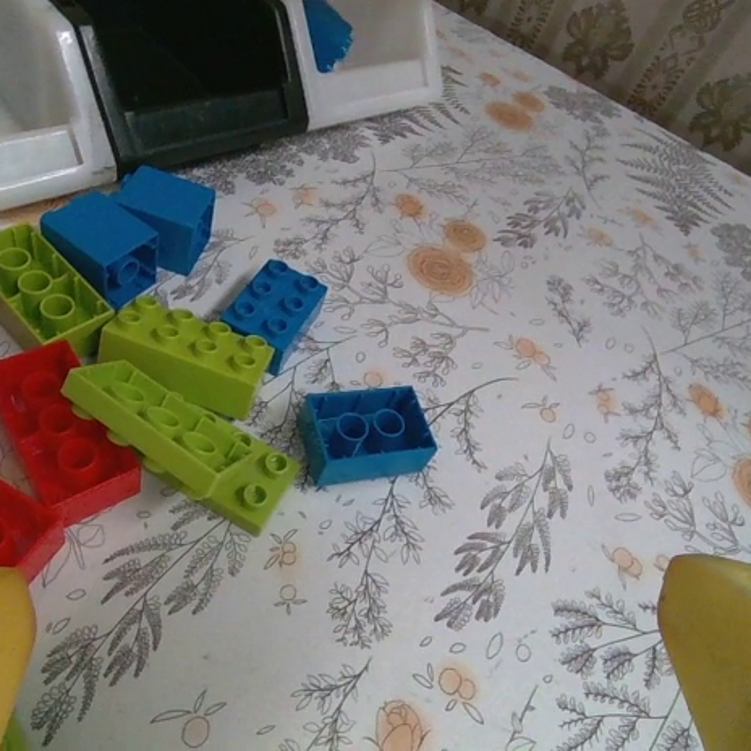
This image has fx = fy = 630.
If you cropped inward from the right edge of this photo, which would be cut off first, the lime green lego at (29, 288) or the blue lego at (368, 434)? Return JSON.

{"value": "the blue lego"}

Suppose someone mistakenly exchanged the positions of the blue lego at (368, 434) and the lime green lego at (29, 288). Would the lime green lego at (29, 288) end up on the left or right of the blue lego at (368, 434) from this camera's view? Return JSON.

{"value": "right"}

